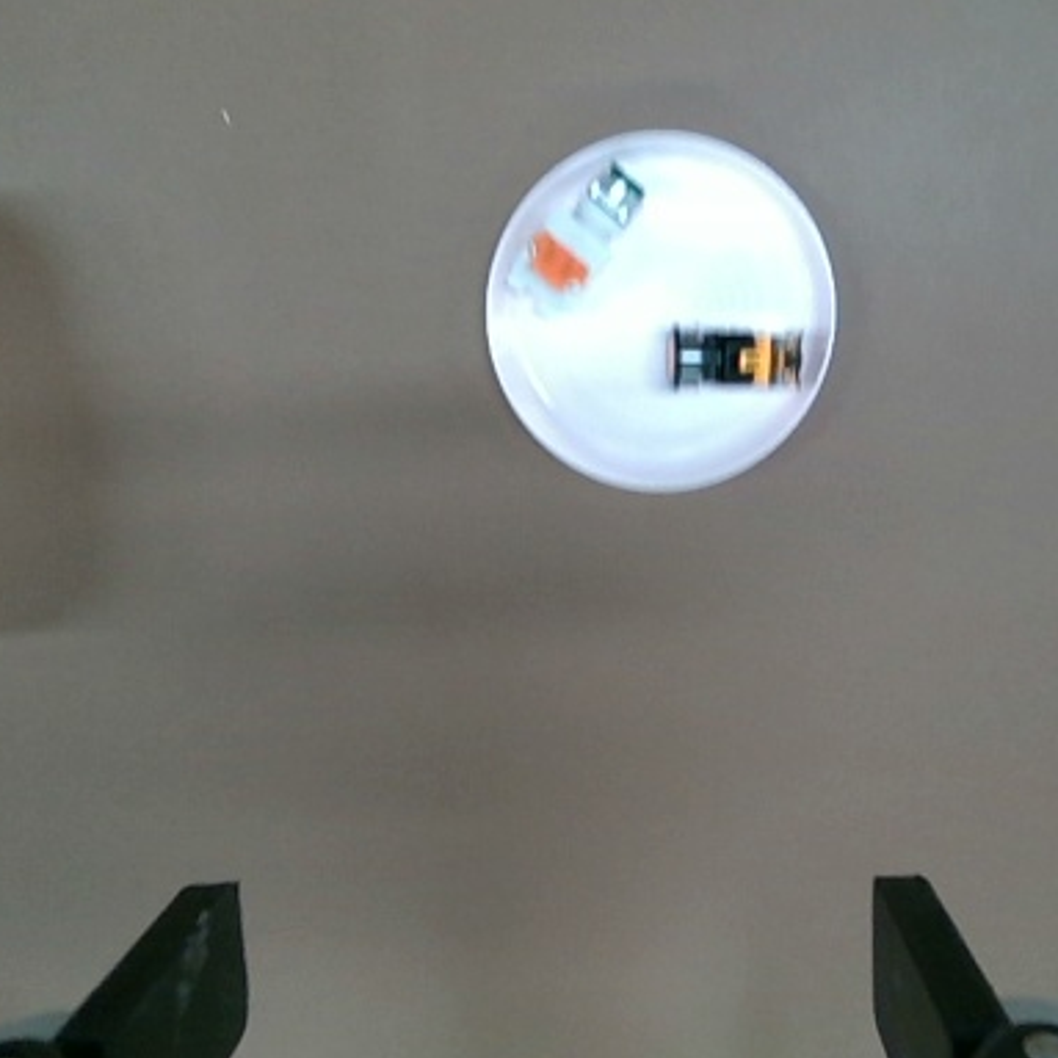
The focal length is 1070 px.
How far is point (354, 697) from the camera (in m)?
0.643
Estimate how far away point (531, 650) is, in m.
0.629
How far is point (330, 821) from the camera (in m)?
0.662
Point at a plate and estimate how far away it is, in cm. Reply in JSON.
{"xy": [716, 255], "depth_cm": 57.1}
